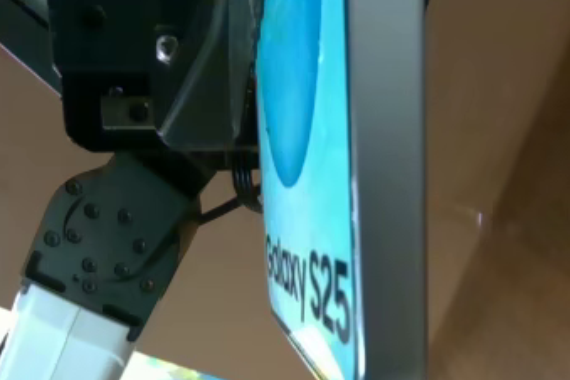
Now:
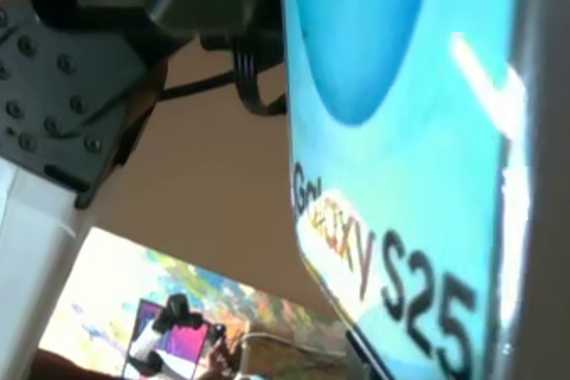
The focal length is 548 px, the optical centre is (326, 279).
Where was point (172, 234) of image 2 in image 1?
[179, 343]
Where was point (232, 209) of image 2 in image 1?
[238, 314]
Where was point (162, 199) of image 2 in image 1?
[169, 309]
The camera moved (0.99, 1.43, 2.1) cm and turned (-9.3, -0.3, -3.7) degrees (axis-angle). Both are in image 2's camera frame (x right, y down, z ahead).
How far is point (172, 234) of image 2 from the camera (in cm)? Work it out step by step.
Same point in image 1: (179, 343)
Lens distortion: small
Corrected for the turn = (179, 343) rotated by (9.3, 0.3, 3.7) degrees = (182, 244)
Parallax in x = 182 - 172 = 10 px
Pixels from centre = 182 - 326 = -144 px
Depth = (focal length · move right - pixels from centre · move ahead) / parallax = (548 · 0.99 - (-144) · 2.1) / 10 = (542.52 - (-302.4)) / 10 = 844.92 / 10 = 84.5 cm
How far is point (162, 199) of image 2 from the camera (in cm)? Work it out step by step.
Same point in image 1: (169, 309)
Lens distortion: small
Corrected for the turn = (169, 309) rotated by (9.3, 0.3, 3.7) degrees = (172, 210)
Parallax in y = 210 - 199 = 11 px
Pixels from centre = 210 - 279 = -69 px
Depth = (focal length · move down - pixels from centre · move ahead) / parallax = (548 · 1.43 - (-69) · 2.1) / 11 = (783.64 - (-144.9)) / 11 = 928.54 / 11 = 84.4 cm
